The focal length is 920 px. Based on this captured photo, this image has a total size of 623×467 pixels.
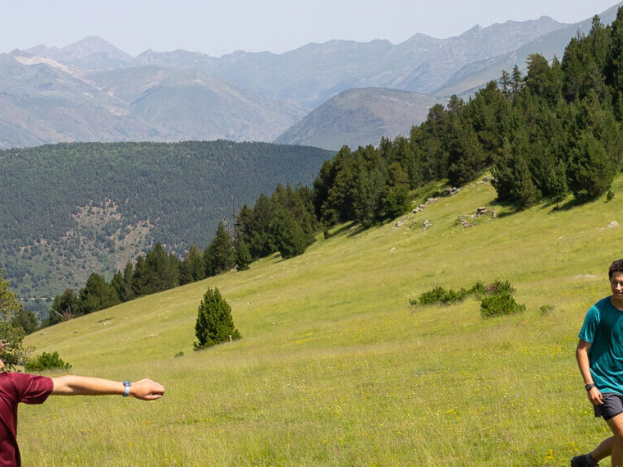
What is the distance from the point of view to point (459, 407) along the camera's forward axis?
16797 mm

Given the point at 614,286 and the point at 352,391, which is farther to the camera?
the point at 352,391

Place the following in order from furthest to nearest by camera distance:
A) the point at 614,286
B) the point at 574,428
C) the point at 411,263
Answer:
the point at 411,263
the point at 574,428
the point at 614,286

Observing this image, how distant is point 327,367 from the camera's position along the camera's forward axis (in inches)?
1058

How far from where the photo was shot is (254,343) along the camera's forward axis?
41915mm

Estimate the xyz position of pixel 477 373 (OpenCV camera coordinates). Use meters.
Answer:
(3.92, 3.22, 21.14)

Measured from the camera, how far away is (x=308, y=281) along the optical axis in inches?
2698

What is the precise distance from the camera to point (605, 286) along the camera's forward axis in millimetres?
36598

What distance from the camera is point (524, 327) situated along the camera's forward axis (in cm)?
2813

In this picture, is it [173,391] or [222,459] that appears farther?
[173,391]

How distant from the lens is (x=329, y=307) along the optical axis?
165ft

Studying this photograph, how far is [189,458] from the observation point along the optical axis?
47.5 feet

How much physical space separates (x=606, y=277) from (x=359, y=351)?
17.0 metres

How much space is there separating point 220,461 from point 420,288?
35675 mm

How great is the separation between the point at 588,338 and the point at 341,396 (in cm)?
1138

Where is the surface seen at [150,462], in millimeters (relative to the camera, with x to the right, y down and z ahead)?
(-2334, 3428, 14534)

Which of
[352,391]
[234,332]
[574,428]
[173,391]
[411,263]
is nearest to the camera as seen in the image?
[574,428]

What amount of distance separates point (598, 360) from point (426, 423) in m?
6.48

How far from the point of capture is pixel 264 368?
94.6 ft

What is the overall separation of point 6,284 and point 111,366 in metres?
11.5

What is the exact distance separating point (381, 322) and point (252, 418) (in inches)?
808

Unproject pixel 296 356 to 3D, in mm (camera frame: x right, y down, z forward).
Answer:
(-318, 4046, 31200)

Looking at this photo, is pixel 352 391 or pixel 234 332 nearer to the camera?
pixel 352 391
